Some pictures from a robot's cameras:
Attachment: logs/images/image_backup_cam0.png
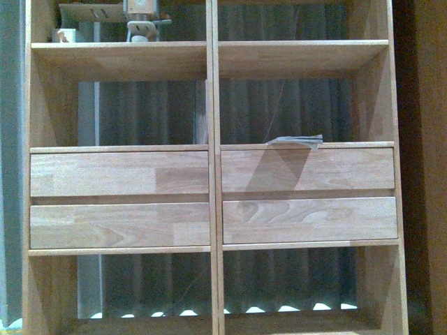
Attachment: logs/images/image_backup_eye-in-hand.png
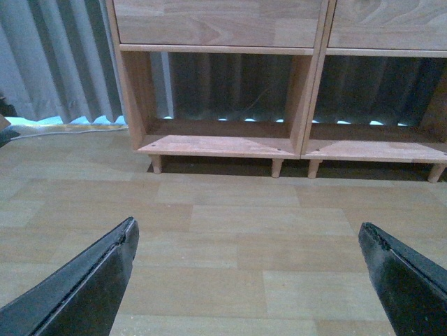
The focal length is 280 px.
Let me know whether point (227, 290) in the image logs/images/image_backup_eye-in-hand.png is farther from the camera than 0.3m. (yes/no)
Yes
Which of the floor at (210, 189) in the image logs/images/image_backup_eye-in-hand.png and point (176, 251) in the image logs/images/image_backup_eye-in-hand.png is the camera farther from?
The floor at (210, 189) in the image logs/images/image_backup_eye-in-hand.png
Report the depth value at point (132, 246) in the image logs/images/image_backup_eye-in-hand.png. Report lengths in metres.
0.096m
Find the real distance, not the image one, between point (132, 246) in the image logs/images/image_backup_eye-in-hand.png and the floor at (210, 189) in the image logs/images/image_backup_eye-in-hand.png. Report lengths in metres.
0.894m
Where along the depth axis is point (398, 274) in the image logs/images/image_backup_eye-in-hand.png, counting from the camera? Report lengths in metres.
0.081m
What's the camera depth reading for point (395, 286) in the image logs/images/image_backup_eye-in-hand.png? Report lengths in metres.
0.082m
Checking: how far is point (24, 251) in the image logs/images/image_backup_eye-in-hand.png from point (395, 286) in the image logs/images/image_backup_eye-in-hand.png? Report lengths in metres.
0.905m
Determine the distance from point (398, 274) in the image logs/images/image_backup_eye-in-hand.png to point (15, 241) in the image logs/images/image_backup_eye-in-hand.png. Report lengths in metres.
0.952m
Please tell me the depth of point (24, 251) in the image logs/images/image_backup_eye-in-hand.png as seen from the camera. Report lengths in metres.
0.746m
